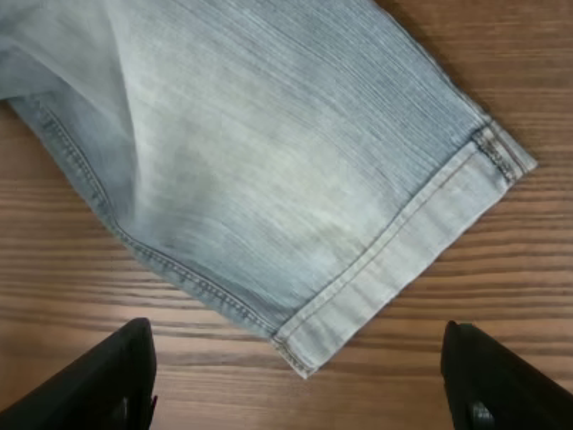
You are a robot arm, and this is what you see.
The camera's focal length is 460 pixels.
> Looking at the gripper, is the denim @ (270, 144) off to its left or its right?
left
> How much does the wrist need to advance for the fingertips to be even with the denim @ (270, 144) (meters)? Round it.
0.17
